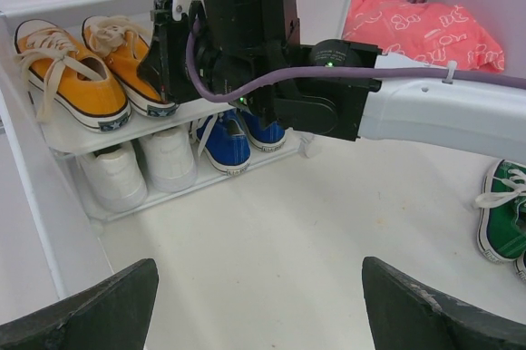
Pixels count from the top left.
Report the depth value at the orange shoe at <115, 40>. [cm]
46.8

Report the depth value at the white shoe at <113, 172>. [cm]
48.0

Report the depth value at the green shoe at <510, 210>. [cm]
59.1

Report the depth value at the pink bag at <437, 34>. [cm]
77.5

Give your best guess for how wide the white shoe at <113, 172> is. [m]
0.074

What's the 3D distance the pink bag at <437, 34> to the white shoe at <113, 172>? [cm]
74.5

